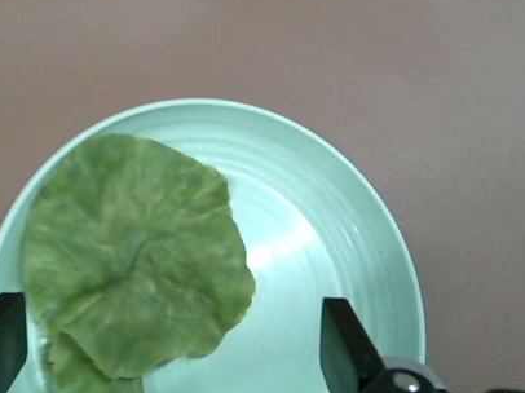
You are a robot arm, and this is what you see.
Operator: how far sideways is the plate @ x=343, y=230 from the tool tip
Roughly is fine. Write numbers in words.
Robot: eight centimetres to the right
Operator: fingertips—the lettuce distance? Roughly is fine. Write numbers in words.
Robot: seven centimetres
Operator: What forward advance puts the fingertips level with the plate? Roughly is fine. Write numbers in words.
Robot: ten centimetres
